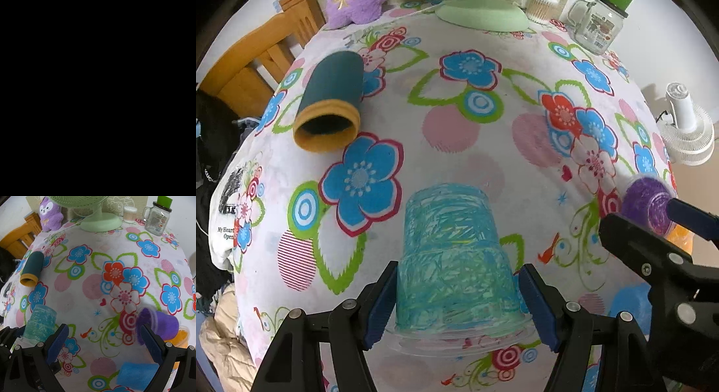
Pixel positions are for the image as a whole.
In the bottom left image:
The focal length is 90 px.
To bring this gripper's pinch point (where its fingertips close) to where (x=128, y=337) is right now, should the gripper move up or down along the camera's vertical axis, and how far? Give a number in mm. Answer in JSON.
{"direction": "down", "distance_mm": 47}

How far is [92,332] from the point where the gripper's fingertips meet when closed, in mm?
74

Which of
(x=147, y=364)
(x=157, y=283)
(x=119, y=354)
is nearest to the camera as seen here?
(x=147, y=364)

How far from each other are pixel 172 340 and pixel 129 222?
0.44 meters

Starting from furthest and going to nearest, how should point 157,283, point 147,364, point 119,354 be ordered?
point 157,283 → point 119,354 → point 147,364

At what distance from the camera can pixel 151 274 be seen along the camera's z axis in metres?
0.21

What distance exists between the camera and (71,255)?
10.33 inches

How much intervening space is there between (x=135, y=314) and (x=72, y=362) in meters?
0.18

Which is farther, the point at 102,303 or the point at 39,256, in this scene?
the point at 39,256

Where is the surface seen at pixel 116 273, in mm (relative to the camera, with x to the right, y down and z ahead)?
(45, -51, 223)

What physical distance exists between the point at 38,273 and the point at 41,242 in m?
0.22

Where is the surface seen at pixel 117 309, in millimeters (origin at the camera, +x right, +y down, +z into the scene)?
(42, 34, 195)

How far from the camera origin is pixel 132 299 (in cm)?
19.7

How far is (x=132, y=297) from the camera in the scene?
0.653 ft

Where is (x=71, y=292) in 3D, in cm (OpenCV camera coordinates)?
(-6.4, -0.5, 22.2)

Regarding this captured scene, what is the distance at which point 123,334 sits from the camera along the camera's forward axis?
0.18 meters

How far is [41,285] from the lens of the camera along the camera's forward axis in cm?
24.3

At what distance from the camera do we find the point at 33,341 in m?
0.11

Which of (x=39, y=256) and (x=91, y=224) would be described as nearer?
(x=39, y=256)

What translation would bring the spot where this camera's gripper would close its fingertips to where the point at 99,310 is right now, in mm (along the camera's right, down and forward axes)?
(-6, -8, 73)

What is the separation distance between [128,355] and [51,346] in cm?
16.3

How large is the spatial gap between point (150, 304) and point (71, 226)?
0.44 metres

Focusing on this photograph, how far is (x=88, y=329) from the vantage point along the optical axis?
18.9 centimetres

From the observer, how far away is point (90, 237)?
28.3 cm

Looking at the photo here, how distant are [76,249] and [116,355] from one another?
1.018ft

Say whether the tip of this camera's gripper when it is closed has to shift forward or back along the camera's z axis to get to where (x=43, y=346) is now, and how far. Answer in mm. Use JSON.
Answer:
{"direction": "back", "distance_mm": 61}
